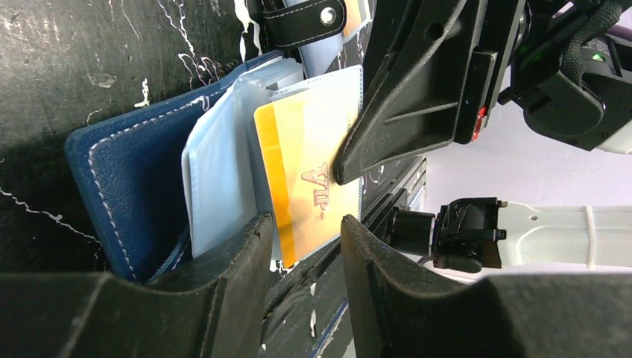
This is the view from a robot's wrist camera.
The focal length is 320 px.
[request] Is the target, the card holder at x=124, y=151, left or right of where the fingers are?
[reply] left
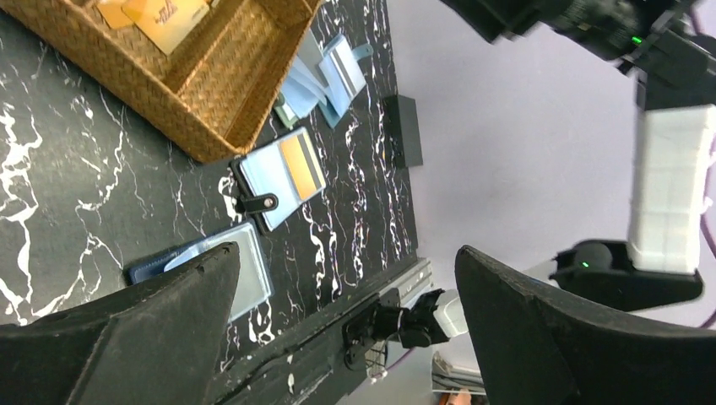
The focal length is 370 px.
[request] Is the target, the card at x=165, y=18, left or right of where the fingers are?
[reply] left
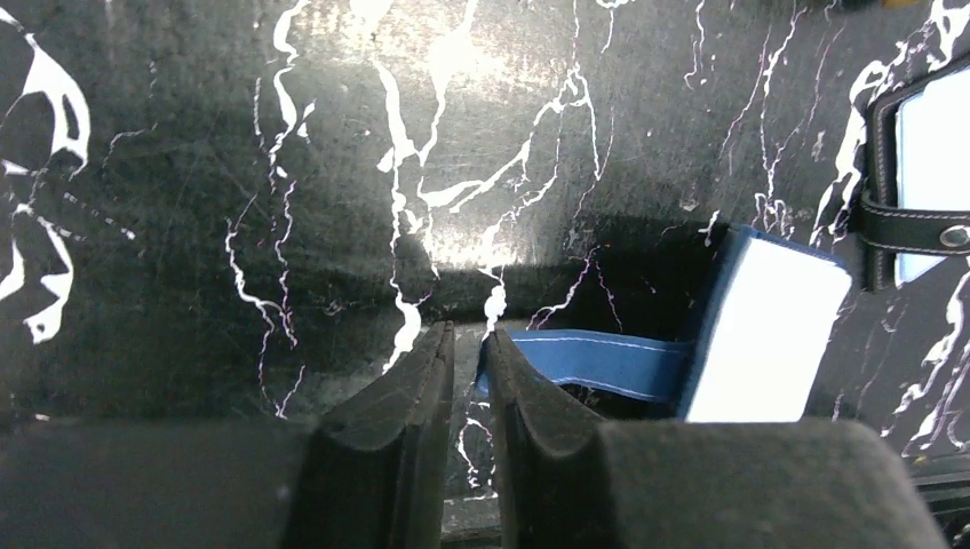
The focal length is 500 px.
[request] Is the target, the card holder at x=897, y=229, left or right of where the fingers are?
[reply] right
